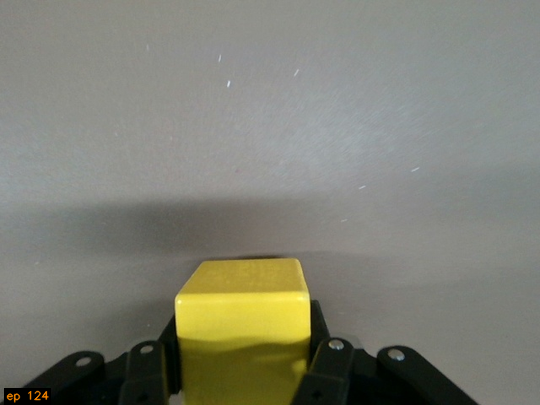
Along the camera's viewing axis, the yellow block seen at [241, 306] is 12.2 cm out.
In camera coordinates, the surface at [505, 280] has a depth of 17.7 cm.
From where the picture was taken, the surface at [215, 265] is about 16.1 cm away.
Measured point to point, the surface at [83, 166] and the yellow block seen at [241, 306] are 11.4 cm apart.
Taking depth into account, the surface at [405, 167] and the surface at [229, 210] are 9.5 cm apart.
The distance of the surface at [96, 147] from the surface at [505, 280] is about 23.0 cm.
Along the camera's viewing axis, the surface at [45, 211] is 17.0 cm out.
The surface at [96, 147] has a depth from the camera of 16.8 cm.
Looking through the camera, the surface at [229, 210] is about 17.2 cm away.
